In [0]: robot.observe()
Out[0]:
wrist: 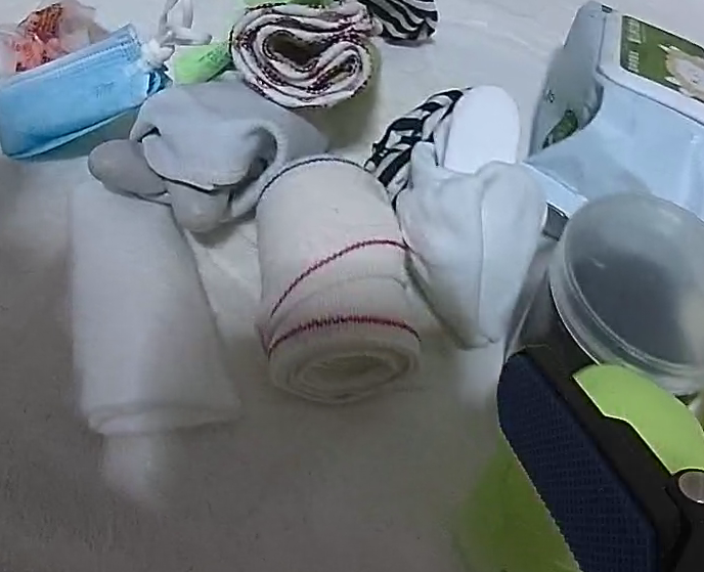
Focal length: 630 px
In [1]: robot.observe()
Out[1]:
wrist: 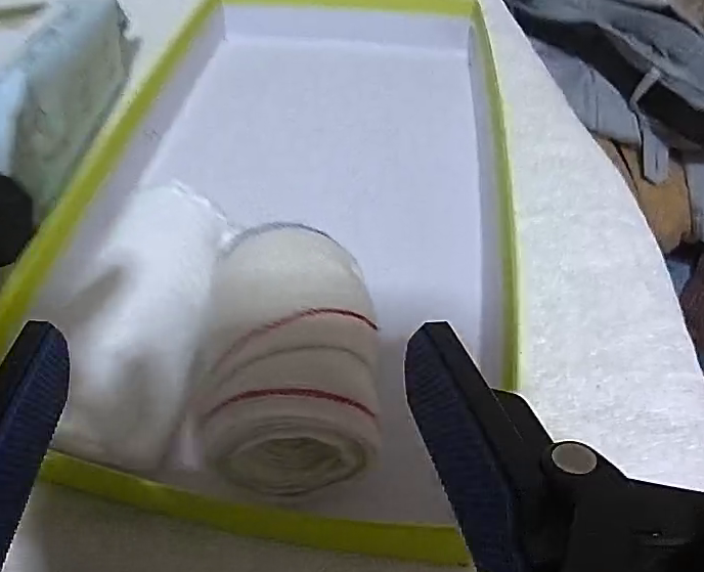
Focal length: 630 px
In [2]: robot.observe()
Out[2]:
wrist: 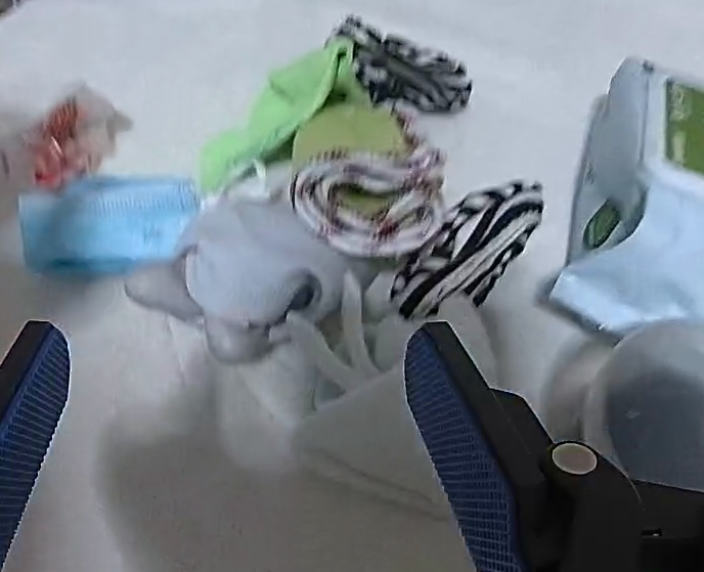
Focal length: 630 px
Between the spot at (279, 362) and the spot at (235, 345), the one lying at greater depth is the spot at (279, 362).
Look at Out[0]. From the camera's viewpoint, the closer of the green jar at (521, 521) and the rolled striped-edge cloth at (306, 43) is the green jar.
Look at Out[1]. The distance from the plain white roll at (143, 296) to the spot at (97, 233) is 0.051 metres.
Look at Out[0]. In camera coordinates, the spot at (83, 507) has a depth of 0.170 metres.
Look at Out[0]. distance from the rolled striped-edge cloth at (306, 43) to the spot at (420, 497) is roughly 0.162 metres
